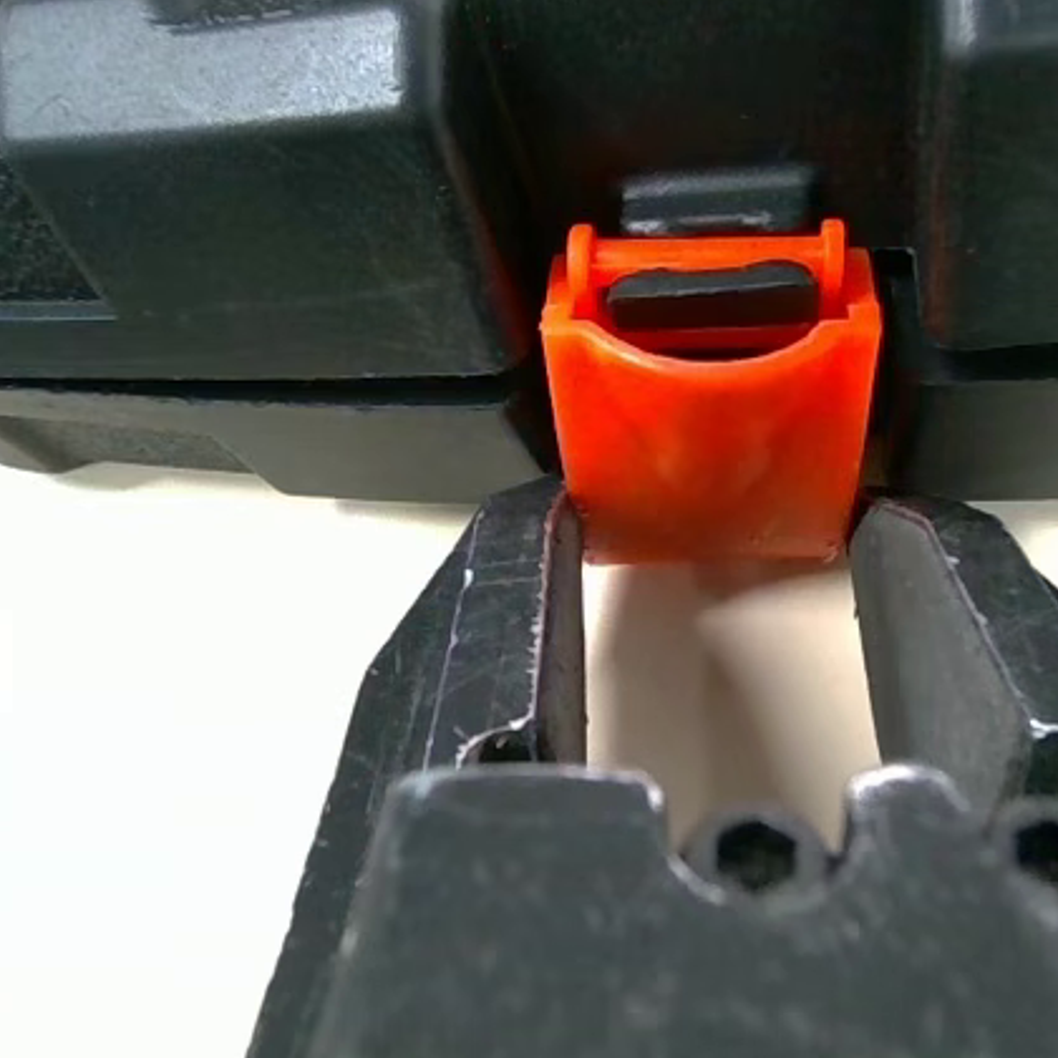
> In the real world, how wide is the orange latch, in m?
Something like 0.027 m.
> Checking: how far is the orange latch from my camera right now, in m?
Roughly 0.088 m from the viewpoint.
